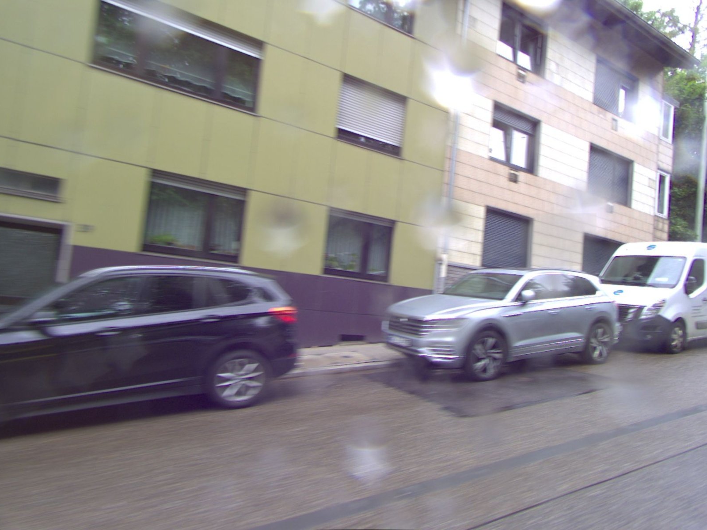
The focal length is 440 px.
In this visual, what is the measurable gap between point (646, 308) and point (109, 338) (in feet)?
32.1

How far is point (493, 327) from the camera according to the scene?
6.74m

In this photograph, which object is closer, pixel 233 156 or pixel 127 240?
pixel 127 240

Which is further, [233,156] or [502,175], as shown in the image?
[502,175]

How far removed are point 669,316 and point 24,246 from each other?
1204 cm

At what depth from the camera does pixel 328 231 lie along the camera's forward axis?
9590 mm

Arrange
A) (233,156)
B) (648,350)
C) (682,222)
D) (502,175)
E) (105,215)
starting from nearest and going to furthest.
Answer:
1. (105,215)
2. (233,156)
3. (648,350)
4. (502,175)
5. (682,222)

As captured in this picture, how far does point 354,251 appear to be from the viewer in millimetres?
9882

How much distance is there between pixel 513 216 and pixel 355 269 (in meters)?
4.92

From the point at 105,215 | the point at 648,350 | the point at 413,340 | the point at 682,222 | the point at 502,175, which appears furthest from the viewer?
the point at 682,222

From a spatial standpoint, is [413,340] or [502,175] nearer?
[413,340]

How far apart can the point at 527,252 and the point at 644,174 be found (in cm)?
648

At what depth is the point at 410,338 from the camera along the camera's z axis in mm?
6637

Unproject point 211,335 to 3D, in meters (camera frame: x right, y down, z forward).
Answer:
(-1.57, 0.75, 4.88)

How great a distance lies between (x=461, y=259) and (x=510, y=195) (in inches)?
96.1

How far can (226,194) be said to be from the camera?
8.23 meters

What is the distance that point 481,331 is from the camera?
642cm

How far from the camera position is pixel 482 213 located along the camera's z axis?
11.2 m

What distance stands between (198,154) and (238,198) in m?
1.05

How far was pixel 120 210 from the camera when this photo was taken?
7.27 m

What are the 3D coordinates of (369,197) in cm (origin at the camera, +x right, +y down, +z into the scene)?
(35, -141, 946)

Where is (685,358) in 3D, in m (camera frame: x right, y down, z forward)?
(6.97, 1.88, 8.88)

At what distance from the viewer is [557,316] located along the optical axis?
23.8 feet
